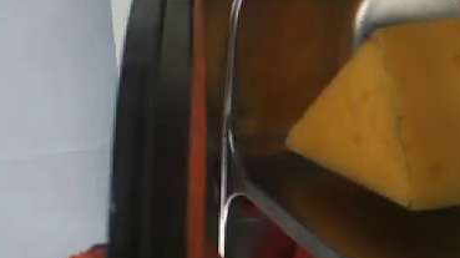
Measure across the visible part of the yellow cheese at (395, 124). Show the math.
True size ≈ 4.9 cm
Endpoints: (382, 28), (407, 208)
Size in the image = sqrt((407 - 382)^2 + (208 - 28)^2) = 182 px
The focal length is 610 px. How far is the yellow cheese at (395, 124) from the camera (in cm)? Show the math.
Distance from the camera = focal length * true size / size in the image = 610 * 4.9 / 182 = 16.4 cm
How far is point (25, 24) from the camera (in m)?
0.671
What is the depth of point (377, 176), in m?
0.171
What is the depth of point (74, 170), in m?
0.679
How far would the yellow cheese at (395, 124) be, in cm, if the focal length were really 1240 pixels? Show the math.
Distance from the camera = focal length * true size / size in the image = 1240 * 4.9 / 182 = 33.4 cm
